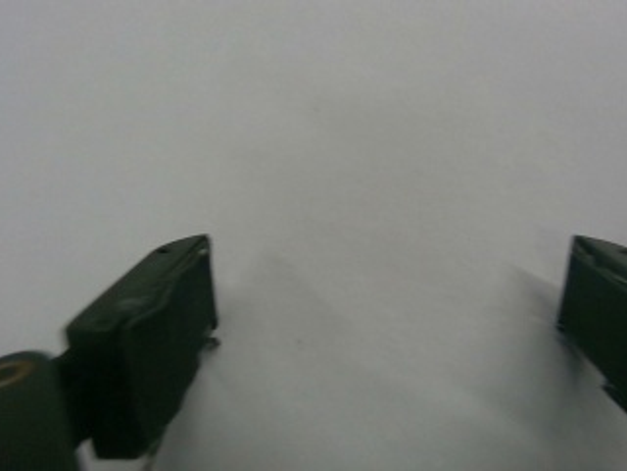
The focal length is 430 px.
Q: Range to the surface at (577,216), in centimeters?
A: 11.6 cm
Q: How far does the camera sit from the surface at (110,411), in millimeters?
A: 63 mm
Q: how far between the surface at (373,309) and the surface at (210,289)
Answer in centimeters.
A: 4.1 cm
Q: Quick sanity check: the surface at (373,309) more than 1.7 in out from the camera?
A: Yes
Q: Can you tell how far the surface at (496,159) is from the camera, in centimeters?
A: 12.7 cm
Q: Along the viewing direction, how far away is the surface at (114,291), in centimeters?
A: 7.1 cm
